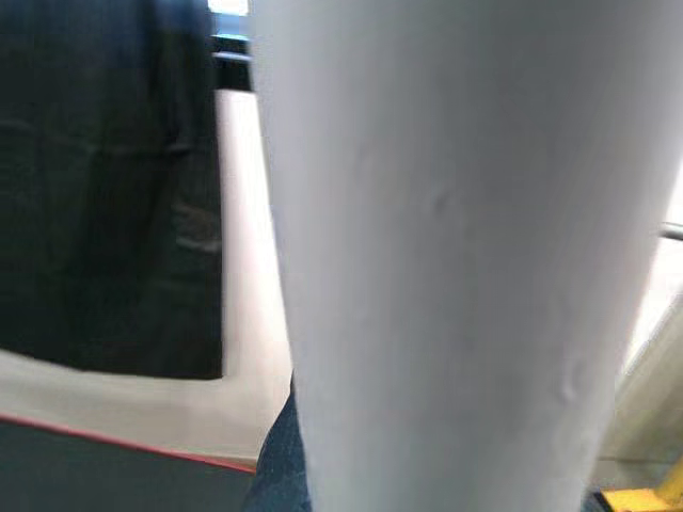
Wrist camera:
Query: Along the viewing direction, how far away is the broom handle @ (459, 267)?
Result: It's 2.7 inches away.
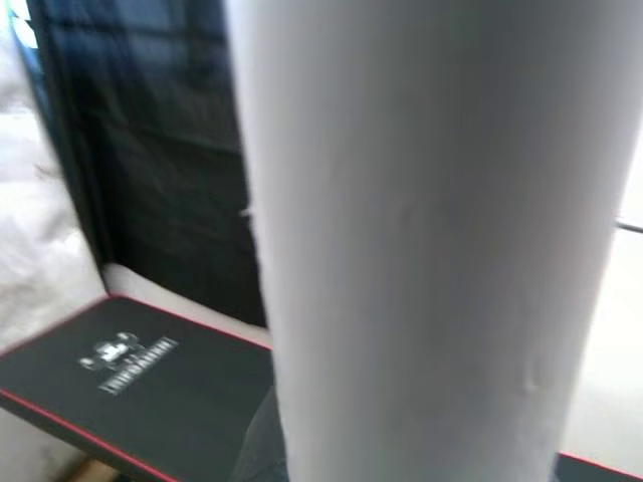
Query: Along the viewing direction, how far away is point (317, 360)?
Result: It's 3.4 inches away.
